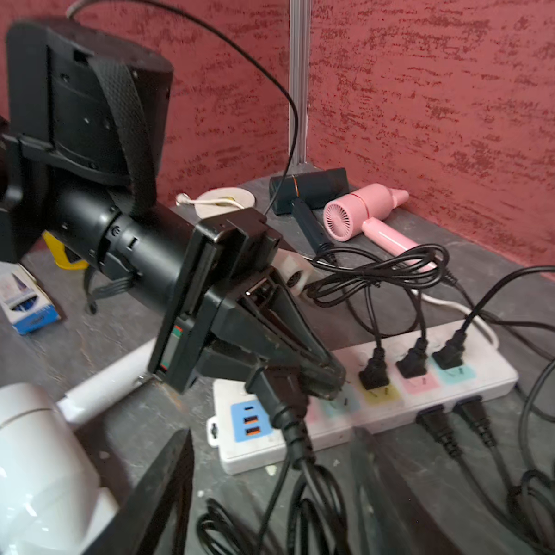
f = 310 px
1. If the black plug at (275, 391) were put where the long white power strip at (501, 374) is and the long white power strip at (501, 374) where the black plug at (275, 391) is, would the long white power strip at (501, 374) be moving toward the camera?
Yes.
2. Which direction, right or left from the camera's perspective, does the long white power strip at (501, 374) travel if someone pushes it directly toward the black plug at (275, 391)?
Left.
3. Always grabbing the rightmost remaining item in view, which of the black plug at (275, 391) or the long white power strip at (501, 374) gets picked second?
The black plug.
